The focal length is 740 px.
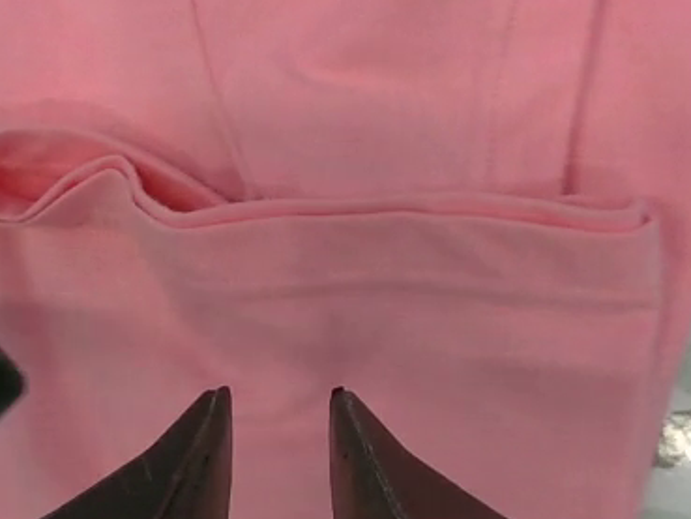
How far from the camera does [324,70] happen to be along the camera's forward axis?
0.207 meters

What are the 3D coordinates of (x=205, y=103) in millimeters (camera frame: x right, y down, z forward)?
(-41, -45, 217)

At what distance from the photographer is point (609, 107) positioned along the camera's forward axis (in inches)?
7.48

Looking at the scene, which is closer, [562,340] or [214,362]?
[562,340]

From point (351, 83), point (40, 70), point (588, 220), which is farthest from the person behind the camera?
point (40, 70)

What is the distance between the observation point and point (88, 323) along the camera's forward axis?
0.232 m

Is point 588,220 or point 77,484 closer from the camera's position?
point 588,220

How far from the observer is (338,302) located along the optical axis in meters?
0.208

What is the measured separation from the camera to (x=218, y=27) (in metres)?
0.215

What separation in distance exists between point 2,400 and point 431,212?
11.4 cm

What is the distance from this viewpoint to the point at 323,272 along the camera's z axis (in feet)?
0.673

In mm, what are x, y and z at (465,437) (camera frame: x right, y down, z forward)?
(33, 49, 204)

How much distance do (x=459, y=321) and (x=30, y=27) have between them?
162mm

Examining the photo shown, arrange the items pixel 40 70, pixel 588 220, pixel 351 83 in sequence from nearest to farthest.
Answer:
pixel 588 220, pixel 351 83, pixel 40 70

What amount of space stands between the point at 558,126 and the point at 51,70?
0.154m

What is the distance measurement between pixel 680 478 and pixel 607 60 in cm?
10.9

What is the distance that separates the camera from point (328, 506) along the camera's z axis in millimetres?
221

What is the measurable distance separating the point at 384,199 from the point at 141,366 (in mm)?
95

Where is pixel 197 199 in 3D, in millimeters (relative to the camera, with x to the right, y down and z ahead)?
(-43, -17, 215)

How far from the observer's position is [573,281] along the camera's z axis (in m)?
0.188

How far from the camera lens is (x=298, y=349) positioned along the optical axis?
214 mm

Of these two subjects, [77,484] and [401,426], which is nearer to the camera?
[401,426]

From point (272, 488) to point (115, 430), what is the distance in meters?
0.057
